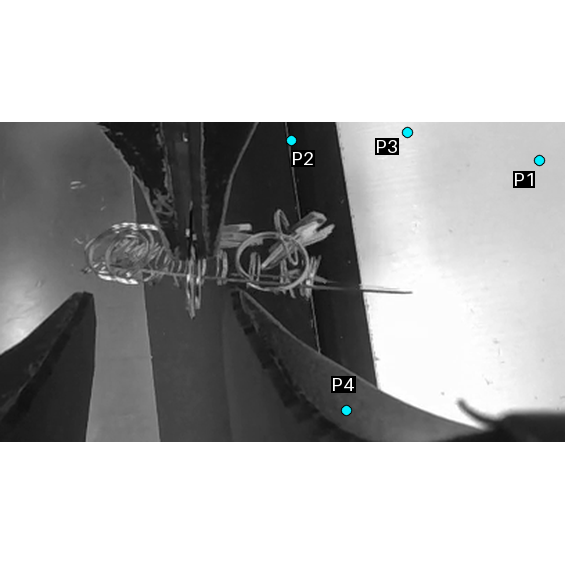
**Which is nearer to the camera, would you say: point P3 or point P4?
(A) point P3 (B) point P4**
(B)

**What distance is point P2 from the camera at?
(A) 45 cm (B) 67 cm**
(A)

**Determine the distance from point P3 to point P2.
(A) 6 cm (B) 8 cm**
(B)

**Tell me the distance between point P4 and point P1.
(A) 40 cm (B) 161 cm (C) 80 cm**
(A)

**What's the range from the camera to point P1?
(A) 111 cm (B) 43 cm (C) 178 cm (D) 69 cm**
(B)

